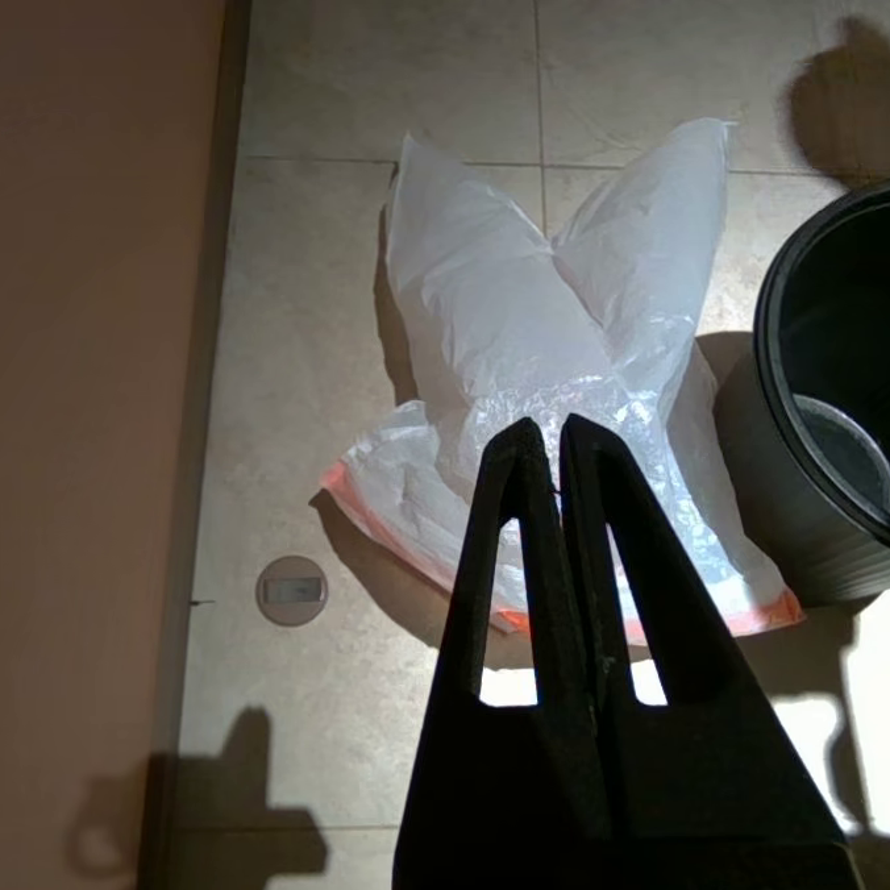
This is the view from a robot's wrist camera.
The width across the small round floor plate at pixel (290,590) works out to 6.3 centimeters.
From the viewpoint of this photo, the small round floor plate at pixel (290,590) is 76.6 centimeters away.
